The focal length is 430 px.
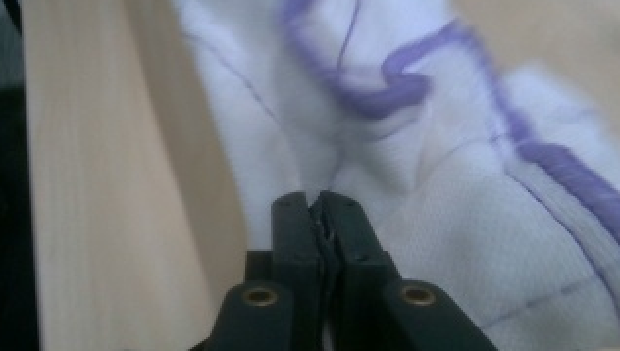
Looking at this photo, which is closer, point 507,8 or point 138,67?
point 138,67

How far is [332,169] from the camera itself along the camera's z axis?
0.442 feet

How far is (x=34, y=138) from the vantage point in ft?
0.520

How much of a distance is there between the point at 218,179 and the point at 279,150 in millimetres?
42

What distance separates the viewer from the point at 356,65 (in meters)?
0.152

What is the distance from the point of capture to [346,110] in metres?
0.139

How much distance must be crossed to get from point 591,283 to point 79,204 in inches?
6.28

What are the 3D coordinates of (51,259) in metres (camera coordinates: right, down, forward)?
(-0.087, 0.028, 0.135)

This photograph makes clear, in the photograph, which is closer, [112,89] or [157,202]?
[157,202]

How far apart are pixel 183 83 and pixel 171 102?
0.012m

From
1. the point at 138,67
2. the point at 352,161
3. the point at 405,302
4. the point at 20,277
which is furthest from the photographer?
the point at 20,277

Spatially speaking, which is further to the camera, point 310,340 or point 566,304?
point 566,304

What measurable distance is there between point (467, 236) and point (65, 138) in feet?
0.486

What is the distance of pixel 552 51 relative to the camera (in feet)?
0.732

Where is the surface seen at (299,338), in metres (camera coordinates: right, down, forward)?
(-0.002, 0.029, 0.074)

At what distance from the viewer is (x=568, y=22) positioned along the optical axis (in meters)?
0.237

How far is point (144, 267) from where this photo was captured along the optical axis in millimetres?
138

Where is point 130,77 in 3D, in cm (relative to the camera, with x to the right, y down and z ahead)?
(-7.8, -4.3, 18.1)

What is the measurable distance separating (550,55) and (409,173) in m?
0.138

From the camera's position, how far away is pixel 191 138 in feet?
0.553

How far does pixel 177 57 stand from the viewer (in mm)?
190

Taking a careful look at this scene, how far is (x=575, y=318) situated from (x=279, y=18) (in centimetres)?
13.2

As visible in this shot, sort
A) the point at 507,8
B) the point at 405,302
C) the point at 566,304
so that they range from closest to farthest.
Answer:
1. the point at 405,302
2. the point at 566,304
3. the point at 507,8
